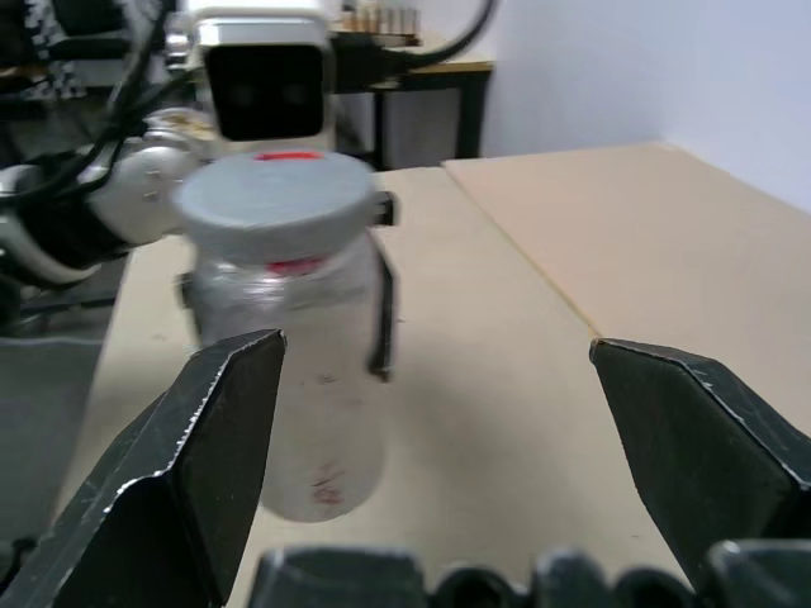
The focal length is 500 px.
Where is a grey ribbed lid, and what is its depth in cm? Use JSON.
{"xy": [276, 205], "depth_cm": 12.2}
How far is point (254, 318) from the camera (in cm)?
13.1
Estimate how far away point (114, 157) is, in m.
0.228
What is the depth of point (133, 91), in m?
0.192
